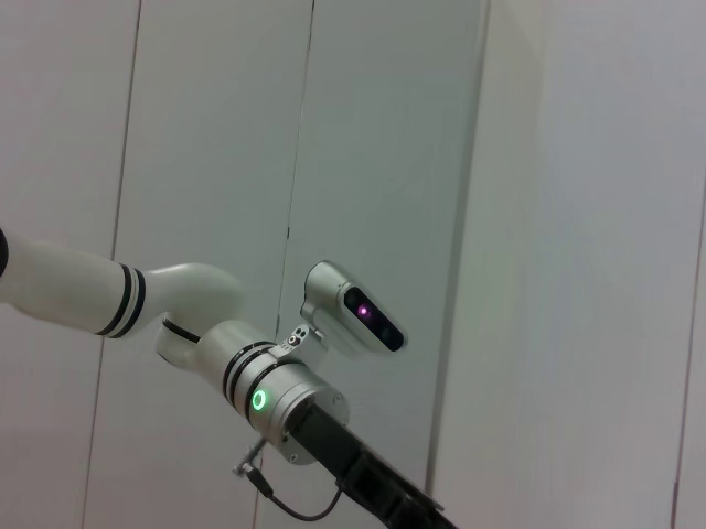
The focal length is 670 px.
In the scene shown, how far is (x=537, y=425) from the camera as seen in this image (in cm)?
81.0

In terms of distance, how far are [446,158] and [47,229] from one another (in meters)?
0.669

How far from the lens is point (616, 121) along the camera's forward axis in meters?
0.683

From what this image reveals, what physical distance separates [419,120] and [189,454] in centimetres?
69.3

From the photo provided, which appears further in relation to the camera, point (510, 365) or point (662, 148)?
point (510, 365)

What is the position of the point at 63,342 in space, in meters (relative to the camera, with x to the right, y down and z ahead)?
(-0.499, 0.127, 1.133)

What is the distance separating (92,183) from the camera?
1.101 metres

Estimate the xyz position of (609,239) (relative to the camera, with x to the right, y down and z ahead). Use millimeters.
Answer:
(253, -27, 683)

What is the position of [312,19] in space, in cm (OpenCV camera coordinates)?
(-8.0, -41.6, 112.7)

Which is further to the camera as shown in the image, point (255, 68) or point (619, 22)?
point (255, 68)

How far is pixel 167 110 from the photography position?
1.110 meters

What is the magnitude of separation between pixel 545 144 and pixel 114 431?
0.829 m

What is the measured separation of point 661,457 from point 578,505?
157 millimetres

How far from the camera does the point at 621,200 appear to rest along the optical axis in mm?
666

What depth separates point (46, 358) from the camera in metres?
1.137

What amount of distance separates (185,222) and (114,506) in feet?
1.626

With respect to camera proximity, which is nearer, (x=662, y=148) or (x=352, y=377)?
(x=662, y=148)

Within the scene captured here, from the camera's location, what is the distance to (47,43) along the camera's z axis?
3.567 ft

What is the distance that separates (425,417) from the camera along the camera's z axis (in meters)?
1.161

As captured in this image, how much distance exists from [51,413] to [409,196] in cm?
71.1

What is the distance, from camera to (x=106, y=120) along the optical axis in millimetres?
1100
